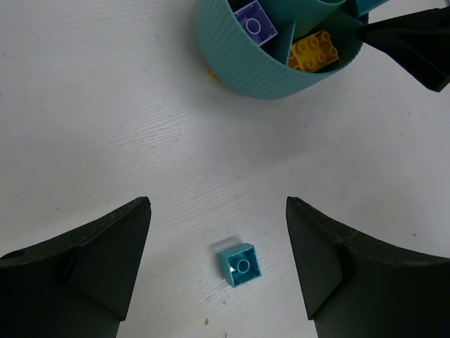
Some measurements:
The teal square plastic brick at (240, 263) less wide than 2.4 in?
Yes.

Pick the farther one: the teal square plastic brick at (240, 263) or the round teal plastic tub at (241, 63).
The teal square plastic brick, I'd say.

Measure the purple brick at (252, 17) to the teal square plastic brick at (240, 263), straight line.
Close to 8.8 in.

